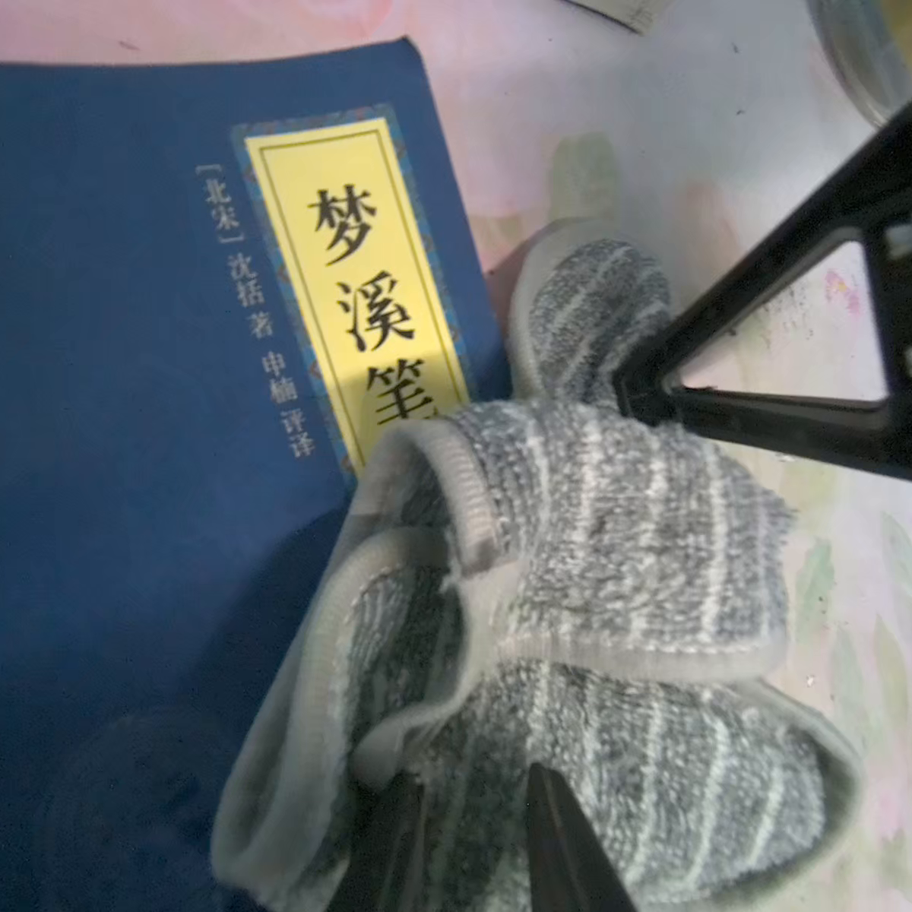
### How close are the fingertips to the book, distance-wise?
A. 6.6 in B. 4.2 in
B.

